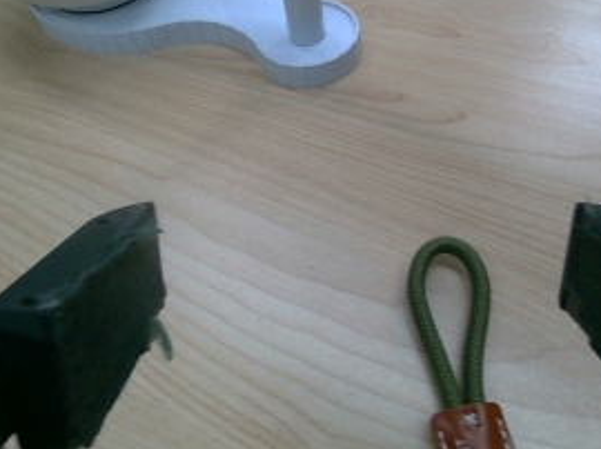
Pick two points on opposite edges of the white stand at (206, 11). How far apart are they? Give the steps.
True size ~ 19.6 cm
Opposite edges: (34, 11), (348, 11)
Size in pixels = 348 - 34 = 314 px
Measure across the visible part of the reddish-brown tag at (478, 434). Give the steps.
True size ~ 2.4 cm
Opposite edges: (432, 434), (508, 434)
Size in pixels = 508 - 432 = 76 px
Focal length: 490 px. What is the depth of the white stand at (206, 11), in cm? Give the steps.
Depth = focal length * true size / size in pixels = 490 * 19.6 / 314 = 30.6 cm
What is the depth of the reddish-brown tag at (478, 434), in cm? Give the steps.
Depth = focal length * true size / size in pixels = 490 * 2.4 / 76 = 15.5 cm
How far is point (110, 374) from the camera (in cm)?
7.3
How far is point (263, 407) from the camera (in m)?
0.178
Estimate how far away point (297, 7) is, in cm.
24.7
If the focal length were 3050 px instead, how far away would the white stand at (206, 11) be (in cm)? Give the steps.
Depth = focal length * true size / size in pixels = 3050 * 19.6 / 314 = 190.4 cm
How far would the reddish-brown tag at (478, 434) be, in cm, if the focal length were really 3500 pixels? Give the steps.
Depth = focal length * true size / size in pixels = 3500 * 2.4 / 76 = 110.5 cm
